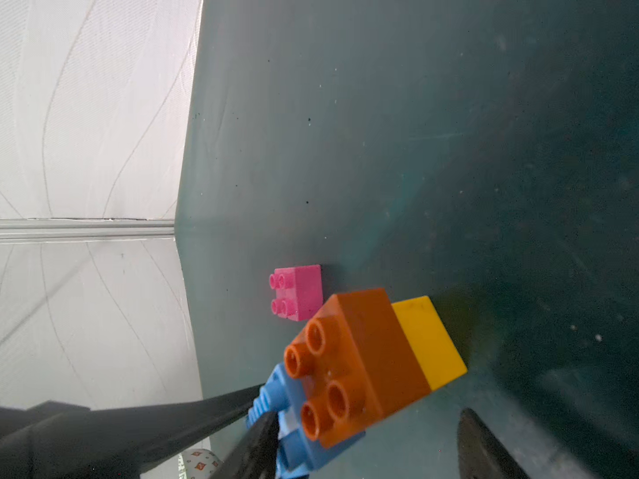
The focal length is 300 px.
1. Is the yellow lego brick @ (433, 347) the wrong answer to 'which is more to the left in this image, the yellow lego brick @ (433, 347) or the pink brick @ (297, 282)?'
A. yes
B. no
A. yes
2. If the pink brick @ (297, 282) were packed so it is in the same image column as the yellow lego brick @ (433, 347), would that mean pushing it left?
A. no
B. yes
A. no
3. Would the orange brick @ (350, 358) need a longer hook than the pink brick @ (297, 282) to pull it in to the camera?
A. yes
B. no
B. no
